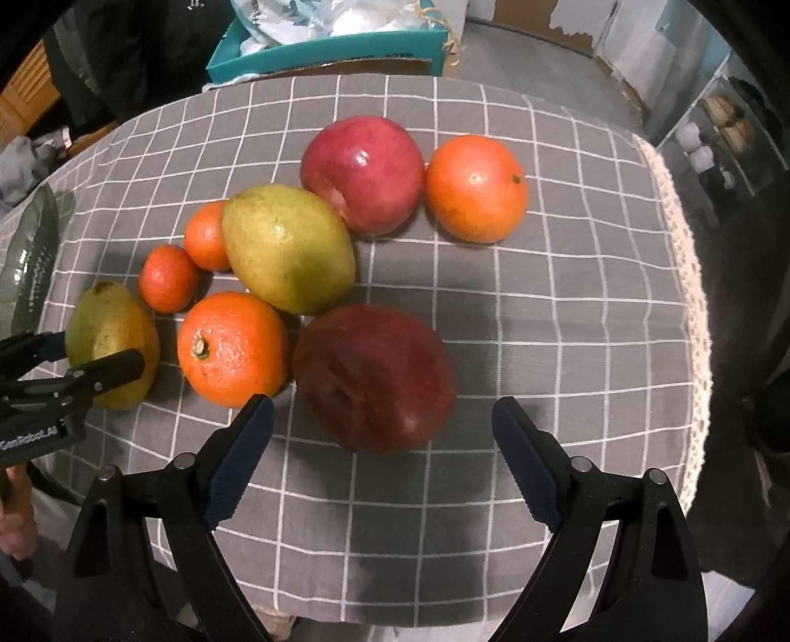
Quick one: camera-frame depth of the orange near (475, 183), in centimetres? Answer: Somewhere near 14.3 centimetres.
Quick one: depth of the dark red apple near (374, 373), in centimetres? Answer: Somewhere near 11.4 centimetres.
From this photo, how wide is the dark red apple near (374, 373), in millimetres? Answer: roughly 66 millimetres
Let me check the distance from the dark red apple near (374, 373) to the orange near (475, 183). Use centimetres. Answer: The distance is about 10.9 centimetres.
